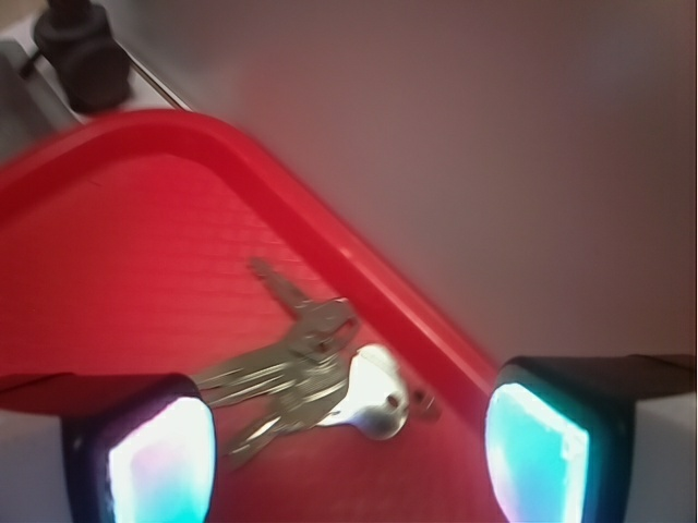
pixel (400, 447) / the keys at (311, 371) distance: 4.6cm
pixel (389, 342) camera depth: 15.4cm
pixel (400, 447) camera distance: 14.0cm
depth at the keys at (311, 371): 14.4cm
